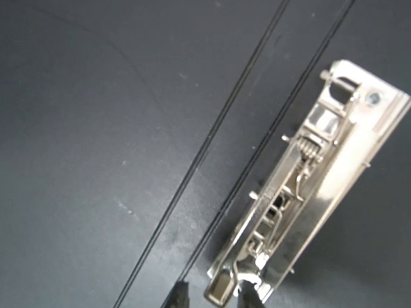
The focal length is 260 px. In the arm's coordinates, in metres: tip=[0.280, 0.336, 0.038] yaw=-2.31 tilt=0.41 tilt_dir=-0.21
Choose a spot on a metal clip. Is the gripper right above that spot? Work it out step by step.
Metal clip: pixel (306, 182)
Where the gripper would land: (219, 277)
Gap right in the image ≈ 0.034 m
Gap up in the image ≈ 0.040 m
Image right, in the arm's axes = (cos(yaw), sin(yaw)) = (cos(-2.31), sin(-2.31)) = (-0.674, -0.739)
Image up, in the arm's axes = (-sin(yaw), cos(yaw)) = (0.739, -0.674)
Move = gap right × image right + gap up × image up = 0.034 × (-0.674, -0.739) + 0.040 × (0.739, -0.674) = (0.007, -0.052) m
Goal = tip + move = (0.280, 0.336) + (0.007, -0.052) = (0.287, 0.284) m
Distance to move = √(0.007² + (-0.052)²) = 0.052 m
Lined up (within 0.02 m)? 0.052 ≥ 0.02, so no
